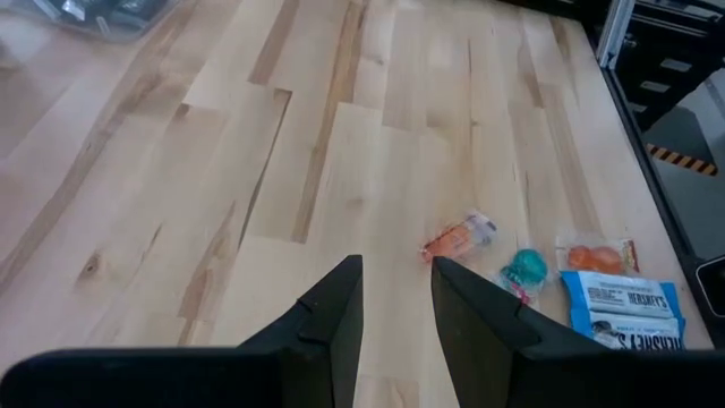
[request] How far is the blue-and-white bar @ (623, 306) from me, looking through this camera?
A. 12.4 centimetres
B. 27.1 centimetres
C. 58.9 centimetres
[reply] B. 27.1 centimetres
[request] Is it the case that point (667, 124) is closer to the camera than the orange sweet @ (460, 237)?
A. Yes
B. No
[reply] B. No
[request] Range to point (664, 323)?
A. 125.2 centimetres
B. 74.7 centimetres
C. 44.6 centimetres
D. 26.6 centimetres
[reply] D. 26.6 centimetres
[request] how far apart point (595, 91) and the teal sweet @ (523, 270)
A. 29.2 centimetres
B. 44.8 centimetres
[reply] A. 29.2 centimetres
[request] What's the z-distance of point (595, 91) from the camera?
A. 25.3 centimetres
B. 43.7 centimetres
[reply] B. 43.7 centimetres
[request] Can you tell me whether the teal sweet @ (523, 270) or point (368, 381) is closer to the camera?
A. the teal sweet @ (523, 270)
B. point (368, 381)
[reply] B. point (368, 381)
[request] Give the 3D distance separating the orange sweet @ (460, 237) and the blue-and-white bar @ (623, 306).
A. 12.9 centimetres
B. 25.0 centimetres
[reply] A. 12.9 centimetres
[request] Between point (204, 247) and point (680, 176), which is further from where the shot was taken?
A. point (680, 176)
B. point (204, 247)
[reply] A. point (680, 176)
